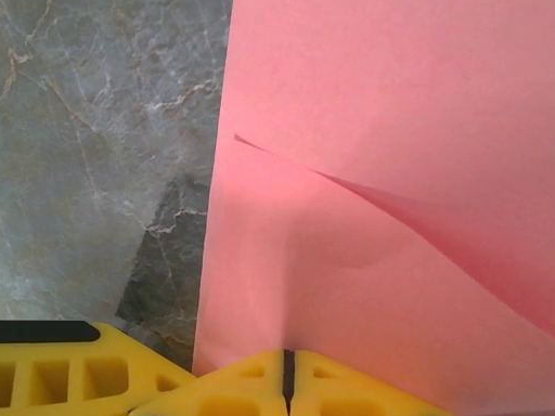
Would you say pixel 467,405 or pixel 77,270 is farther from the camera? pixel 77,270
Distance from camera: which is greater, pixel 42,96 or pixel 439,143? pixel 42,96
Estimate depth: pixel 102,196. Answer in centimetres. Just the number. 12.3
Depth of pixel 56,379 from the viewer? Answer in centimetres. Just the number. 10.2
